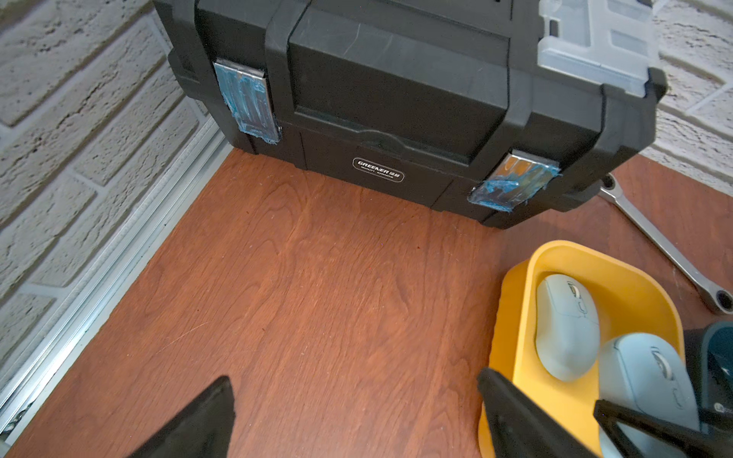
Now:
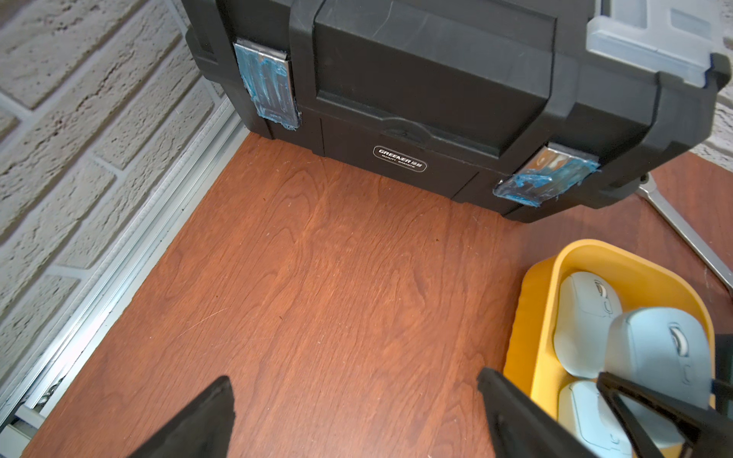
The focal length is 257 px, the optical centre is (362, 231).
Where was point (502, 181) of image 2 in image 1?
[474, 188]
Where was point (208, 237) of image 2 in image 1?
[190, 251]
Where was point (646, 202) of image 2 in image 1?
[614, 206]
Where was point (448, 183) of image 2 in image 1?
[425, 191]
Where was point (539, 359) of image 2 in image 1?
[518, 361]
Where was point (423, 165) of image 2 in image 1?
[400, 175]
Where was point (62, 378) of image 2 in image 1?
[31, 403]
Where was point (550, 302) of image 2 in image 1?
[526, 303]
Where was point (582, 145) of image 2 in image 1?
[542, 151]
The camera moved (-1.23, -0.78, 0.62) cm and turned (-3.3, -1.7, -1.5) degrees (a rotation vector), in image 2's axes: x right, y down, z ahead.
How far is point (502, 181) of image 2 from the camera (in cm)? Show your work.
In image 1: (474, 188)
Lens distortion: small
With the camera's turn undone = (474, 188) rotated by (3.3, 1.7, 1.5) degrees = (486, 175)
Shift in x = 486 - 502 = -16 px
Pixels from centre = 486 - 362 = 124 px
Depth = (focal length * move right - pixels from centre * move ahead) / shift = (257 * (-1.23) - 124 * 0.62) / (-16) = (-316.11 - 76.88) / (-16) = -392.99 / (-16) = 24.6 cm
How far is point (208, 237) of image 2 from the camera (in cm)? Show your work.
In image 1: (190, 251)
Lens distortion: small
With the camera's turn undone = (190, 251) rotated by (3.3, 1.7, 1.5) degrees = (201, 232)
Shift in x = 201 - 208 = -7 px, too small to triangulate
Depth by eye ~ 30.5 cm
